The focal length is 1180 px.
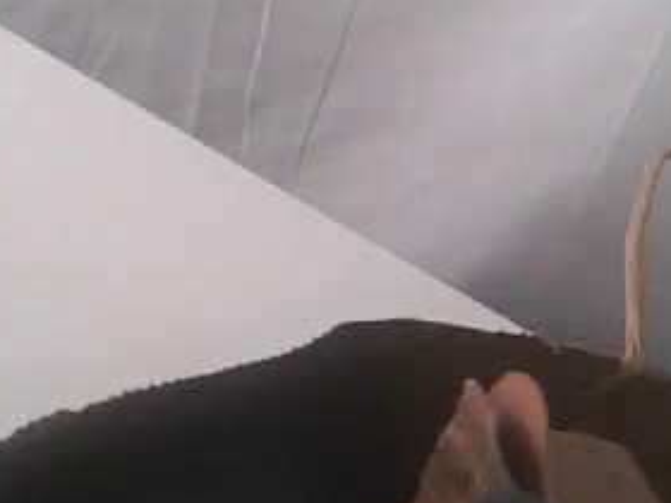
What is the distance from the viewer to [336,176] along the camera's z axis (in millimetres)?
700

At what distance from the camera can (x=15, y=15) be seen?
760 millimetres

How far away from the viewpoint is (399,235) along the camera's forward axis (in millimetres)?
700

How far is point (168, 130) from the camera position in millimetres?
655

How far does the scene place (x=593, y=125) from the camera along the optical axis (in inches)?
23.63

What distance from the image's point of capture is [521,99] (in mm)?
611

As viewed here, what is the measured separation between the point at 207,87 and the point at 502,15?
201 mm

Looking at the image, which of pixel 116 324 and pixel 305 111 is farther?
pixel 305 111

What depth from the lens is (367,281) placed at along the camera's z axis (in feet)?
1.969

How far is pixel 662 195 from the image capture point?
605 mm

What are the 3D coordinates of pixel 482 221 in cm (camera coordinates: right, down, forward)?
(7.9, -1.6, 66.5)

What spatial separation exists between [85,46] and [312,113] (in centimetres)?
16.9

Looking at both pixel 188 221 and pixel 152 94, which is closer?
pixel 188 221

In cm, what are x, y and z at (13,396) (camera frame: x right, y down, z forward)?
(-13.9, 6.3, 49.9)

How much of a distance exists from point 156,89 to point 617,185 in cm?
28.6

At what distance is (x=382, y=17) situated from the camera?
0.625m

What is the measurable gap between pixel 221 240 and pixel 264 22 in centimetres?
14.2

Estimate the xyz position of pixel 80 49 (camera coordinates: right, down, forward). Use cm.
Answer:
(-16.4, -13.2, 75.1)

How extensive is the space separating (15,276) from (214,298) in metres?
0.096

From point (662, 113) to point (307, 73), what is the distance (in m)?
0.192

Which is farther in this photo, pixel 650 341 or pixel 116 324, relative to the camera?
pixel 650 341
